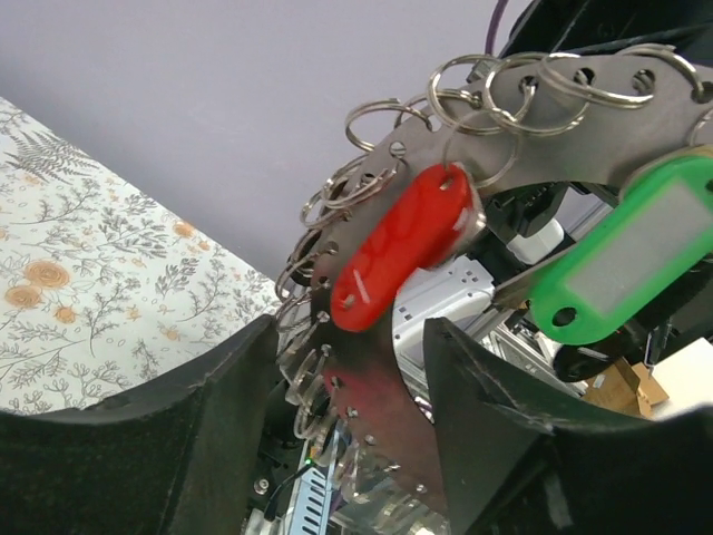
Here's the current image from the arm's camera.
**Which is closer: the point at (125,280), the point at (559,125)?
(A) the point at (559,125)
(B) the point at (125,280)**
(A) the point at (559,125)

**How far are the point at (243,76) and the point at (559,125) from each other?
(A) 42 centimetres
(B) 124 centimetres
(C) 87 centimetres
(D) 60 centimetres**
(D) 60 centimetres

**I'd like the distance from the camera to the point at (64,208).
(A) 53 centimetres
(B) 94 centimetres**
(A) 53 centimetres

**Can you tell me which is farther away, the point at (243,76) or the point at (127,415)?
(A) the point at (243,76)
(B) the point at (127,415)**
(A) the point at (243,76)

